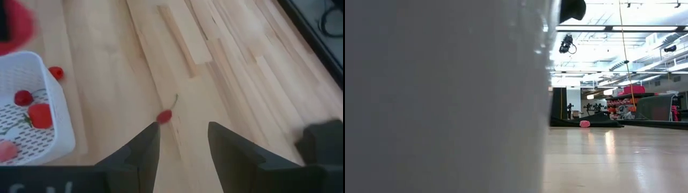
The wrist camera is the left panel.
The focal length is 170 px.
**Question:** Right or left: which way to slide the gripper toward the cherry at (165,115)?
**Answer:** left

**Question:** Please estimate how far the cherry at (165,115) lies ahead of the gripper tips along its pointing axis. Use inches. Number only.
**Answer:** 7.2

